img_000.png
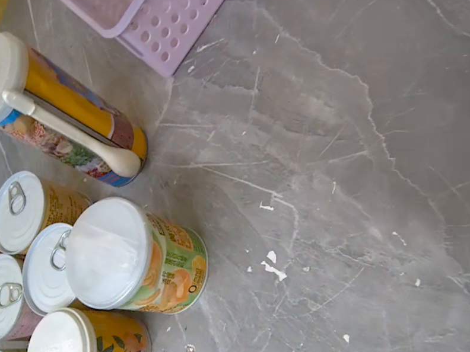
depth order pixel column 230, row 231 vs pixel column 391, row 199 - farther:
pixel column 230, row 231
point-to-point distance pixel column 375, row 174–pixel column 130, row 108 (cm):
26.3
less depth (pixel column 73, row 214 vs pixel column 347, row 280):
pixel column 347, row 280
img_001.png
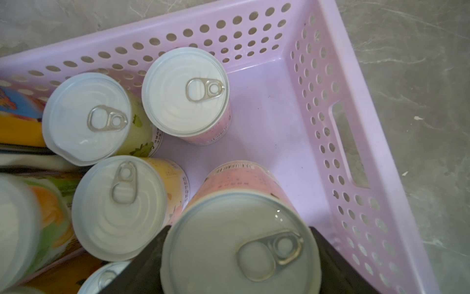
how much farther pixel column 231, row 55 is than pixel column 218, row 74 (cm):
3.7
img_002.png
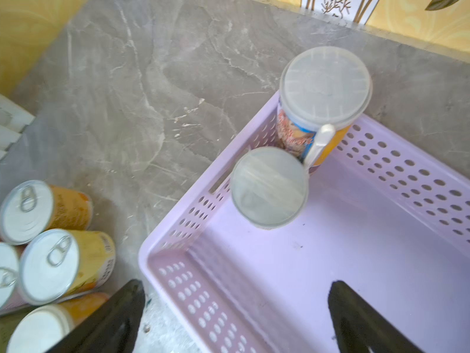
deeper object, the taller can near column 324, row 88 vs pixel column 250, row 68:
pixel column 250, row 68
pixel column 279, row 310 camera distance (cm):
23.8
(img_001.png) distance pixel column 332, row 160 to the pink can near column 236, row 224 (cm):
13.3
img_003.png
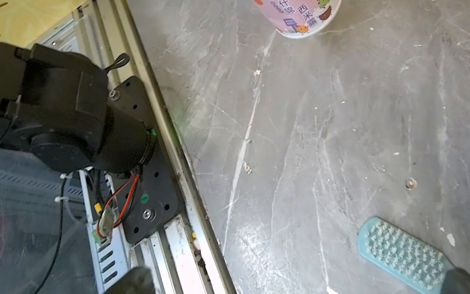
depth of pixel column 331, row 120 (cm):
31.3
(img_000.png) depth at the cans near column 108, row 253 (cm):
27.7
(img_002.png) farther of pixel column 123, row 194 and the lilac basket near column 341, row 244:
pixel column 123, row 194
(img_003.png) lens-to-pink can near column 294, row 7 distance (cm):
24.0
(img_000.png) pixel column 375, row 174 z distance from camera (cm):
30.0
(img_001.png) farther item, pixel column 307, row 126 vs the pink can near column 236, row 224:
pixel column 307, row 126
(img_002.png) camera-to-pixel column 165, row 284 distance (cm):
18.9
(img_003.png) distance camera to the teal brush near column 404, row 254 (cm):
24.2
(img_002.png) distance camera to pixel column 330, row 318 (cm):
23.0
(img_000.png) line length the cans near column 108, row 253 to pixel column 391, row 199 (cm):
20.4
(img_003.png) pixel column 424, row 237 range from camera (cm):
24.8
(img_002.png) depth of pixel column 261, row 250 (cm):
25.8
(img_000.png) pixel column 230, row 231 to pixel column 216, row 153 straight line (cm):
7.2
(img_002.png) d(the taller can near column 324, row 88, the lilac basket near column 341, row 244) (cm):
18.5
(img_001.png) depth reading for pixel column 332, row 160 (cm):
16.3
